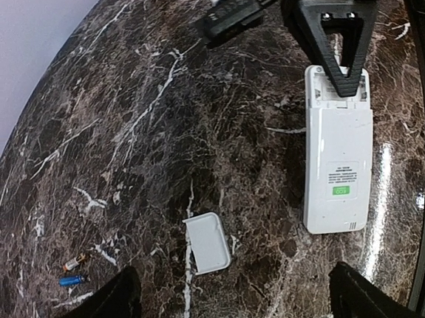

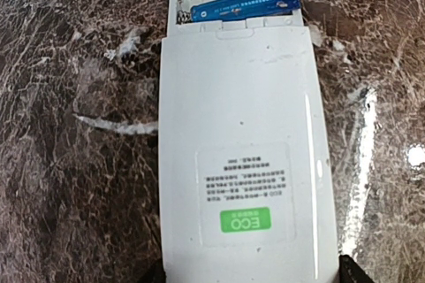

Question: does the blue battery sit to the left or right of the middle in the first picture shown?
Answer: left

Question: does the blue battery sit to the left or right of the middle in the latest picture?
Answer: right

